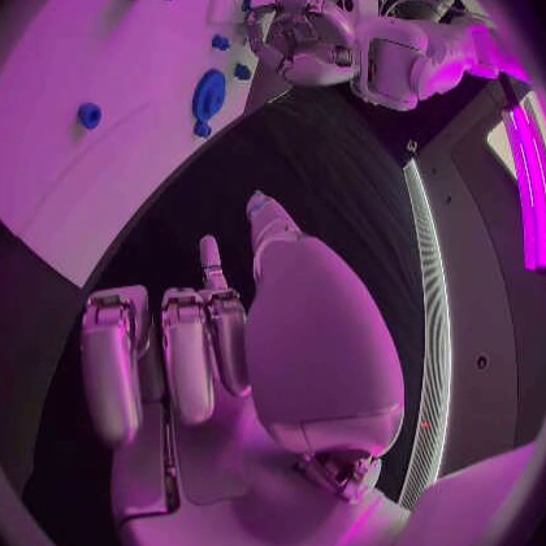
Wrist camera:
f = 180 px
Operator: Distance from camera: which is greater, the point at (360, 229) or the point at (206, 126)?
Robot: The point at (360, 229), by depth.
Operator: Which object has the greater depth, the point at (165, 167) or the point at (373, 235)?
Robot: The point at (373, 235) is further away.
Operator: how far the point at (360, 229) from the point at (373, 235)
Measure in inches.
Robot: About 5.2 in apart.
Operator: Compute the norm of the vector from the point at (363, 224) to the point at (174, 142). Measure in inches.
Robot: Roughly 43.2 in.
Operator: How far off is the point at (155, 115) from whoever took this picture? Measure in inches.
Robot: The camera is 4.8 in from the point at (155, 115).
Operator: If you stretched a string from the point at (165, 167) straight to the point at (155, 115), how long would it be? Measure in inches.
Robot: They're about 3.0 in apart.
